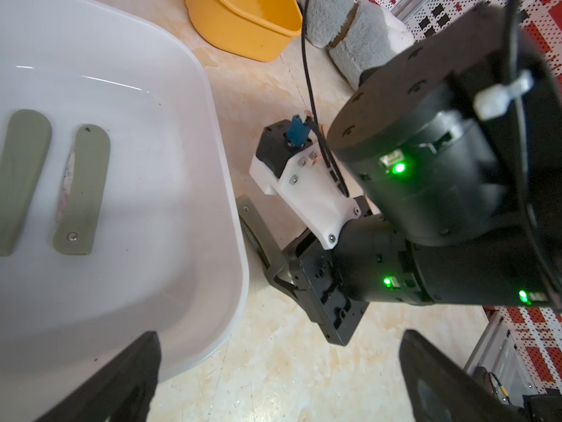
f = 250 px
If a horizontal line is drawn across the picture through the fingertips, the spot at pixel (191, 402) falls below it.
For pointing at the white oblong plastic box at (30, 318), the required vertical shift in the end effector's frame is down.
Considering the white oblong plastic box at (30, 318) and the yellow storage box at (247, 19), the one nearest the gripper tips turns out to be the white oblong plastic box.
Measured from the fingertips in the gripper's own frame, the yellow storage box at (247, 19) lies 3.7 cm to the left, 14.0 cm up and 29.9 cm forward.
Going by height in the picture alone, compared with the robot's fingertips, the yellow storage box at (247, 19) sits higher.
